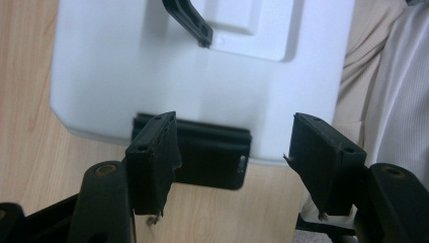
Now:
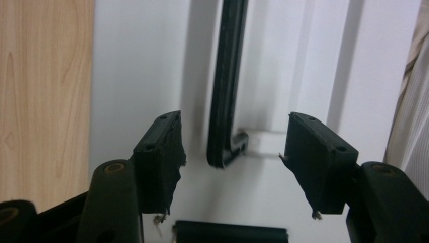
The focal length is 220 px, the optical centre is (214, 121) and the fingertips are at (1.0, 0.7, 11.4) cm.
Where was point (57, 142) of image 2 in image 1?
[33, 93]
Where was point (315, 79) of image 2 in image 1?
out of view
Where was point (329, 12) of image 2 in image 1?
out of view
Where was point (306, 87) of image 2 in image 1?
out of view
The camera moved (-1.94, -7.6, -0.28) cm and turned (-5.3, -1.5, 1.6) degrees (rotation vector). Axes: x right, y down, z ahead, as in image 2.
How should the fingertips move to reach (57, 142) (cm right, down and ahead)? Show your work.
Same point in image 1: (33, 93)
Lens distortion: small
Corrected for the turn = (33, 93) rotated by (5.3, 1.5, -1.6) degrees = (39, 78)
Parallax in y = 78 − 142 = -64 px
Pixels from centre = 78 − 121 = -43 px
Depth = (focal length × move down − pixels from centre × move ahead) ÷ parallax = (220 × (-7.6) − (-43) × (-0.28)) ÷ (-64) = (-1672 − 12.04) ÷ (-64) = -1684.04 ÷ (-64) = 26.3 cm
Right of the camera ≈ -19.0 cm
Down from the camera ≈ 2.5 cm
Offset = (right, down, depth) − fingertips = (-19.0, 2.5, 26.3) − (1.0, 0.7, 11.4) = (-20.0, 1.8, 14.9) cm
Between the fingers? no
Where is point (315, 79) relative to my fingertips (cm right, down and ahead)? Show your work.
Same point in image 1: out of view, so can't triangulate
Estimated depth ≈ 12.7 cm
Right of the camera = (x − centre x) × depth ÷ focal length = (315 − 214) × 12.7 ÷ 220 = 5.8 cm
Down from the camera = (y − centre y) × depth ÷ focal length = (79 − 121) × 12.7 ÷ 220 = -2.4 cm
Offset = (right, down, depth) − fingertips = (5.8, -2.4, 12.7) − (1.0, 0.7, 11.4) = (4.8, -3.1, 1.3) cm
Between the fingers? no
